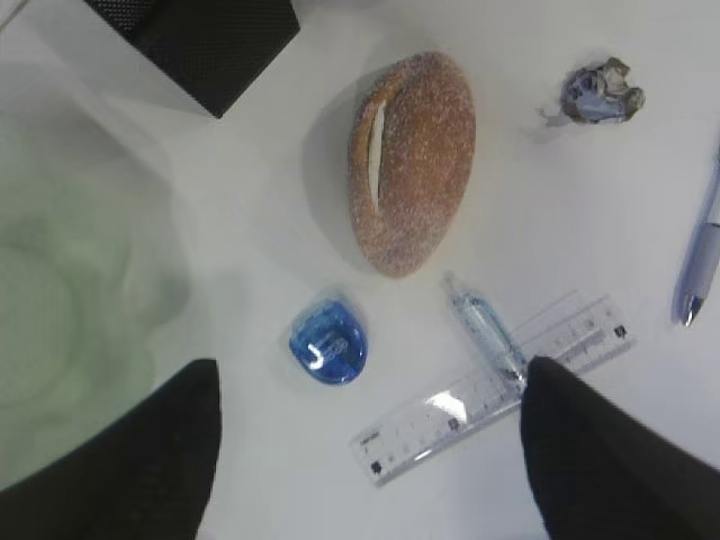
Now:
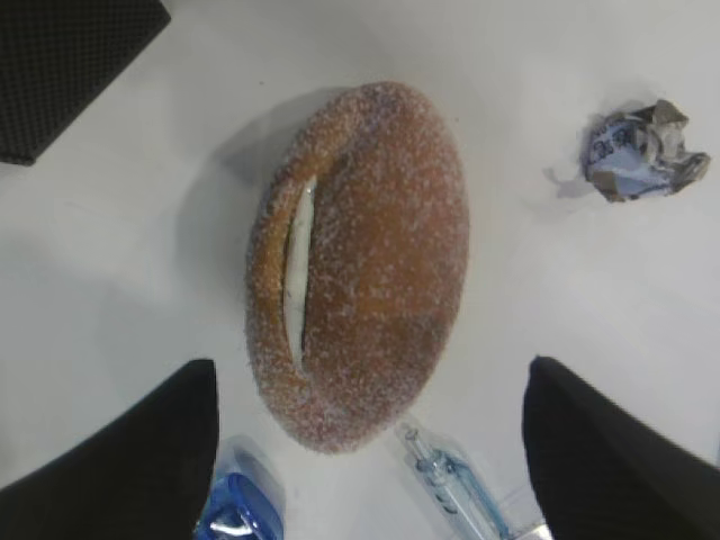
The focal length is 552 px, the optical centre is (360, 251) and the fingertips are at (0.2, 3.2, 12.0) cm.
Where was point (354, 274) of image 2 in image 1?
[406, 147]
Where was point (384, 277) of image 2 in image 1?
[423, 148]
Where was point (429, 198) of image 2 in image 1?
[448, 106]
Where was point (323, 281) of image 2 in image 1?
[389, 154]
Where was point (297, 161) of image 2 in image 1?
[375, 92]
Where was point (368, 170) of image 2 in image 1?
[414, 93]
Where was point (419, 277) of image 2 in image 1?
[442, 148]
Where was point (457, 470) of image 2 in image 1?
[479, 304]
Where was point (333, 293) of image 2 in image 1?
[395, 159]
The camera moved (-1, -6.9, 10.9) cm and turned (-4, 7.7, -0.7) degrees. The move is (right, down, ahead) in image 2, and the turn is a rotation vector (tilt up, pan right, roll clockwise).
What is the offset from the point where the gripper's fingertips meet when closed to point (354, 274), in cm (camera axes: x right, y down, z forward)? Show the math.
Match in image 1: (406, 147)
Lens distortion: small
With the camera's turn undone = (406, 147) rotated by (4, -7.7, 0.7) degrees = (333, 107)
Shift in y = 107 - 274 = -167 px
Pixels from centre = 107 - 251 = -144 px
Depth = (focal length * move down - pixels from centre * move ahead) / shift = (552 * (-6.9) - (-144) * 10.9) / (-167) = (-3808.8 - (-1569.6)) / (-167) = -2239.2 / (-167) = 13.4 cm
Right of the camera = (x - centre x) * depth / focal length = (354 - 360) * 13.4 / 552 = -0.1 cm
Down from the camera = (y - centre y) * depth / focal length = (274 - 251) * 13.4 / 552 = 0.6 cm
From the fingertips = (right, down, depth) - fingertips = (-0.1, 0.6, 13.4) - (0.2, 3.2, 12.0) = (-0.3, -2.6, 1.4) cm
Between the fingers? no
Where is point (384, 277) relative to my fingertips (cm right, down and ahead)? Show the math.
Match in image 1: (423, 148)
Lens distortion: small
With the camera's turn undone = (423, 148) rotated by (4, -7.7, 0.7) degrees = (350, 109)
Shift in y = 109 - 277 = -168 px
Pixels from centre = 109 - 251 = -142 px
Depth = (focal length * move down - pixels from centre * move ahead) / shift = (552 * (-6.9) - (-142) * 10.9) / (-168) = (-3808.8 - (-1547.8)) / (-168) = -2261 / (-168) = 13.5 cm
Right of the camera = (x - centre x) * depth / focal length = (384 - 360) * 13.5 / 552 = 0.6 cm
Down from the camera = (y - centre y) * depth / focal length = (277 - 251) * 13.5 / 552 = 0.6 cm
From the fingertips = (right, down, depth) - fingertips = (0.6, 0.6, 13.5) - (0.2, 3.2, 12.0) = (0.4, -2.6, 1.5) cm
Between the fingers? no
